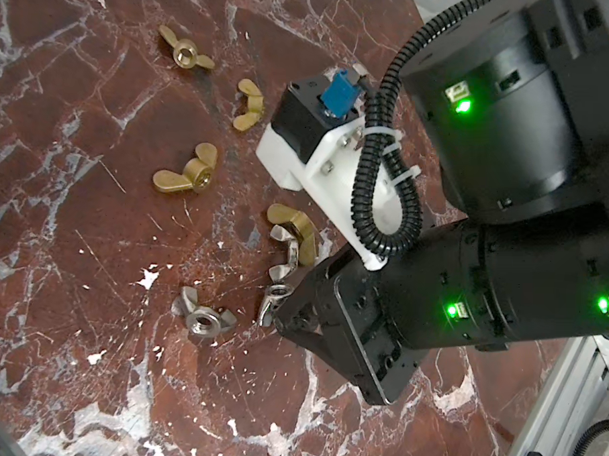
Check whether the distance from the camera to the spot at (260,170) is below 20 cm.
No
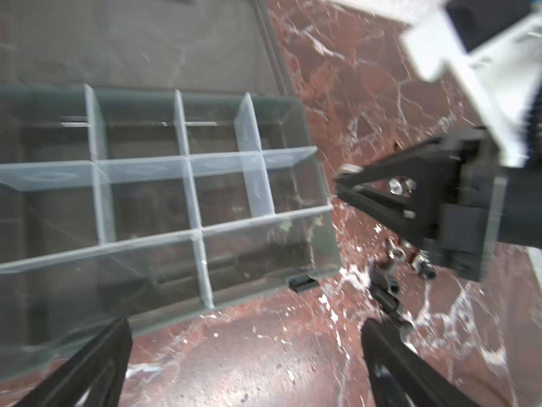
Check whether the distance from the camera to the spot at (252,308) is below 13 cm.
No
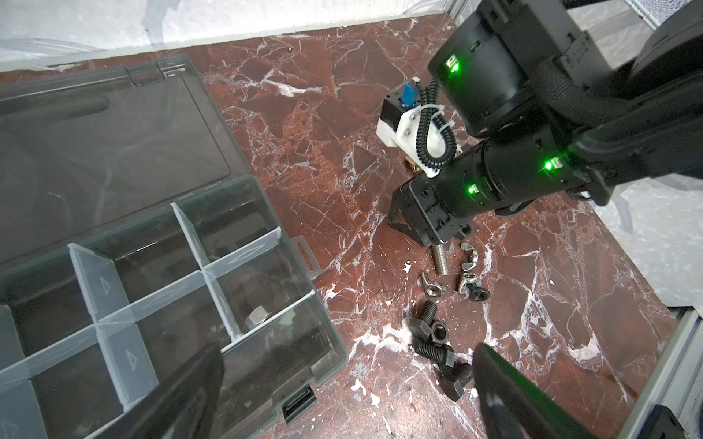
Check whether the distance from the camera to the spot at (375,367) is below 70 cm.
Yes
